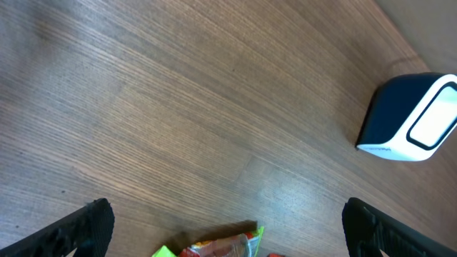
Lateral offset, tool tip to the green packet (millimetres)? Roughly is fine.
right: 12 mm

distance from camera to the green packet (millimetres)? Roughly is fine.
271 mm

